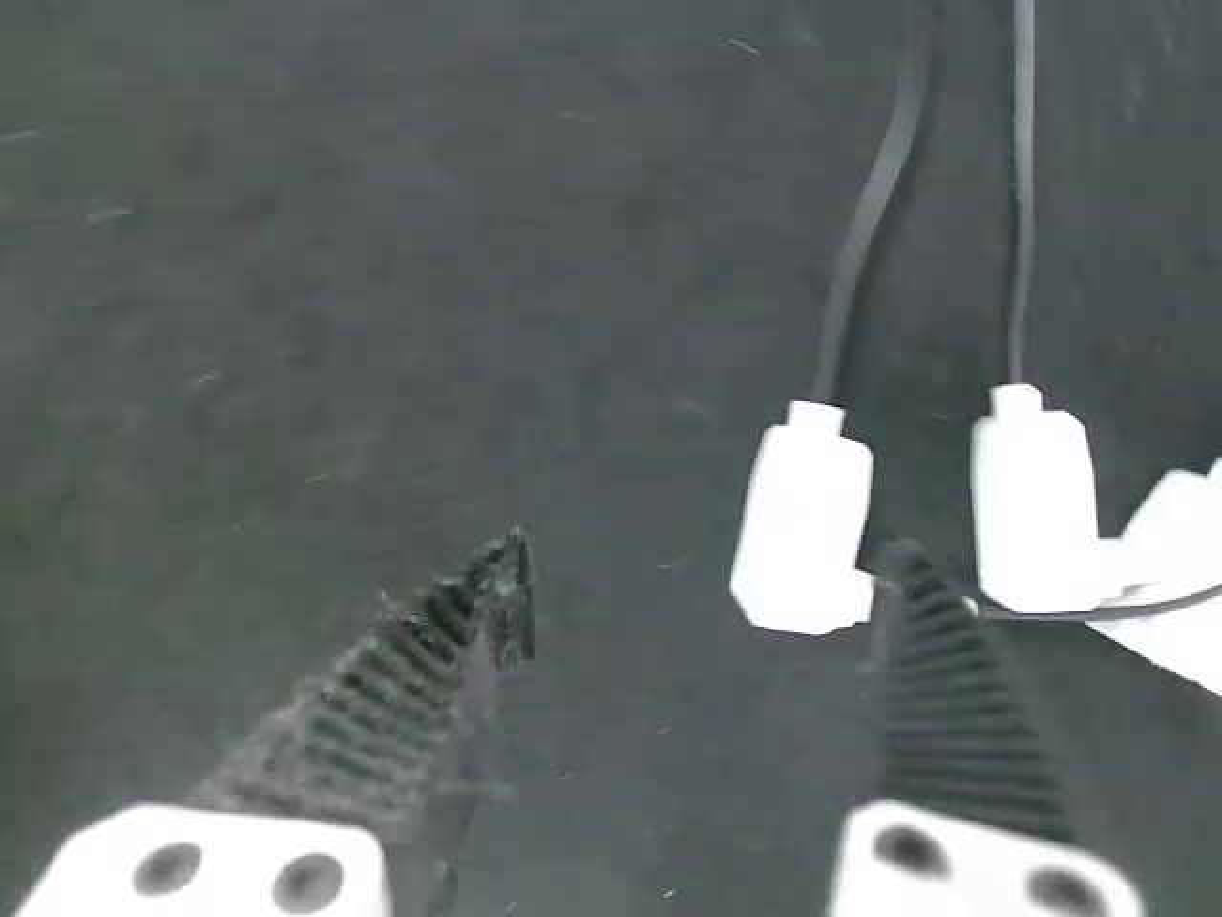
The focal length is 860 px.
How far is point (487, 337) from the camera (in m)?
0.230
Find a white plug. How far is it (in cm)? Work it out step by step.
Position in the image: (802, 526)
Endpoints: (801, 402), (801, 633)
Size in the image = 633 - 402 = 231 px
Actual size ≈ 6.0 cm
Distance = focal length * actual size / size in the image = 860 * 6.0 / 231 = 22.3 cm
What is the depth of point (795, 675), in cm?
24.7
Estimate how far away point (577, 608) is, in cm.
24.0
